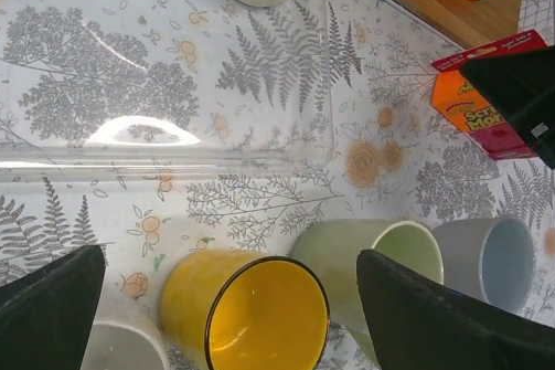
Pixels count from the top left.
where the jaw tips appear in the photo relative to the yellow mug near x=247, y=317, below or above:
above
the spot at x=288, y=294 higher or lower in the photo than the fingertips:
lower
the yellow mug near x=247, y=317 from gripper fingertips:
0.19 metres
